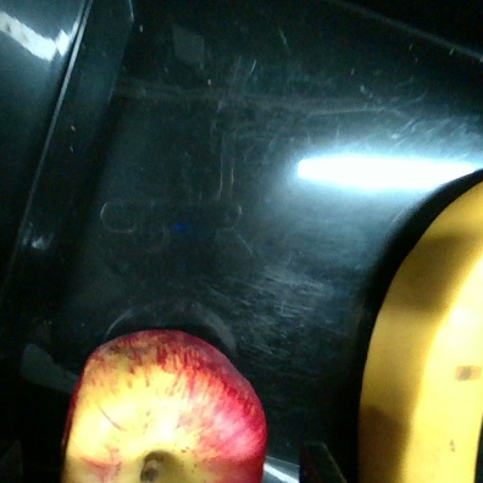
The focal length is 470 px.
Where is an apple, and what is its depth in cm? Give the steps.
Location: (166, 432)
Opposite edges: (66, 428), (262, 467)
Span in the image = √((262 - 66)² + (467 - 428)²) = 200 px
Actual span ≈ 6.0 cm
Distance from the camera = focal length · actual span / span in the image = 470 · 6.0 / 200 = 14.1 cm
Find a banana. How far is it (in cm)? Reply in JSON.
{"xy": [461, 288], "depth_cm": 15.7}
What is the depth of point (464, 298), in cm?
15.7
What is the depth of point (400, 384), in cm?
16.9
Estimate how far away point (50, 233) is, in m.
0.19
